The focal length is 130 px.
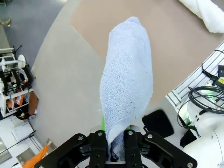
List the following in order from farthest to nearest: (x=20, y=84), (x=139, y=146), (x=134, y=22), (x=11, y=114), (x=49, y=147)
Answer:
(x=49, y=147), (x=11, y=114), (x=20, y=84), (x=134, y=22), (x=139, y=146)

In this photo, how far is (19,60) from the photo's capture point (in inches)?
85.27

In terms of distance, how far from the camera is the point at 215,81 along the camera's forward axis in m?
0.476

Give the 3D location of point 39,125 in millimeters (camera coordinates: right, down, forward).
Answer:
(-1741, 968, 2611)

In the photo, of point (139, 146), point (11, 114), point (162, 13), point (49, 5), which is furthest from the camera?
point (11, 114)

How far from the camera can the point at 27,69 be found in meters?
2.217

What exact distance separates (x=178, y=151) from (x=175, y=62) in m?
0.433

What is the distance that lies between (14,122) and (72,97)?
7.220 ft

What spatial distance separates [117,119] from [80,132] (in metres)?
2.096

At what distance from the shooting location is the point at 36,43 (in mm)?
1983

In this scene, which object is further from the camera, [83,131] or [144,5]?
[83,131]

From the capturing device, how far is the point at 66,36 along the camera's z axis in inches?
64.99

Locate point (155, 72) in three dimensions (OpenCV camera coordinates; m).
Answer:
(0.173, -0.049, 0.483)

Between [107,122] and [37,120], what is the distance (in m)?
3.148

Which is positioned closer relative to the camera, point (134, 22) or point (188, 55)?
point (134, 22)

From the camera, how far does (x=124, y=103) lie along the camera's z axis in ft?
0.408

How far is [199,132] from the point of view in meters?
0.369

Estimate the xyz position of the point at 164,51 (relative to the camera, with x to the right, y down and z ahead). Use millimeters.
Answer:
(204, -129, 447)

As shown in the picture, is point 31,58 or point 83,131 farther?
point 31,58

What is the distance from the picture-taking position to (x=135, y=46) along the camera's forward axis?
179 millimetres

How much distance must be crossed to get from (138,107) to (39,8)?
262.3 cm

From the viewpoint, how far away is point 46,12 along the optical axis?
5.705 feet

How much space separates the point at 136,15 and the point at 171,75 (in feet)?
0.913
